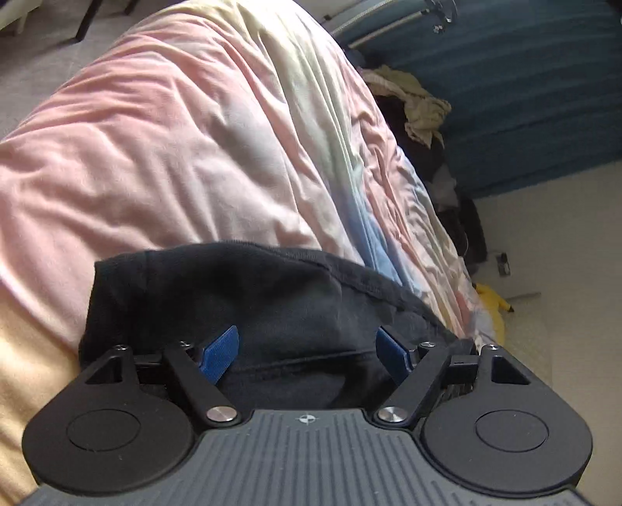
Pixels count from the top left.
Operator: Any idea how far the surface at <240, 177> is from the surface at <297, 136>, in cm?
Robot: 13.1 centimetres
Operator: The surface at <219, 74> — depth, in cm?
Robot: 20.4 centimetres
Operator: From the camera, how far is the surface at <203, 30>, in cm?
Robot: 21.3 centimetres
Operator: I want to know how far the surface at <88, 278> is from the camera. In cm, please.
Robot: 10.8 centimetres
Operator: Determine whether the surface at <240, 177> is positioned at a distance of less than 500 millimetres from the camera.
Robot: Yes
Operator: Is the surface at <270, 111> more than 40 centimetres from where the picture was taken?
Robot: No
